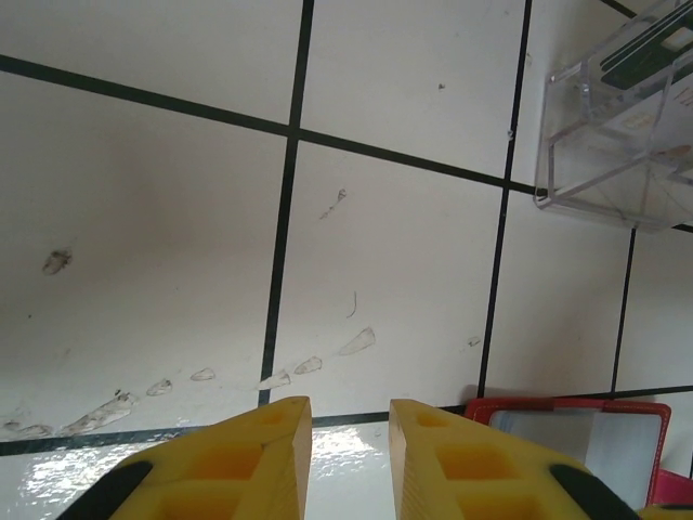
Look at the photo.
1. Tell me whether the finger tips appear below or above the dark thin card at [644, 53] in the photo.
The finger tips appear below the dark thin card at [644, 53] in the photo.
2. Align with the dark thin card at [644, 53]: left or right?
Right, judging by the image.
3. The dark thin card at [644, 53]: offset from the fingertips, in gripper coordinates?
It's 12.2 cm to the right, 7.2 cm up and 12.8 cm forward in the gripper's frame.
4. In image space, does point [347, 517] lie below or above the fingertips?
Point [347, 517] appears below the fingertips in the picture.
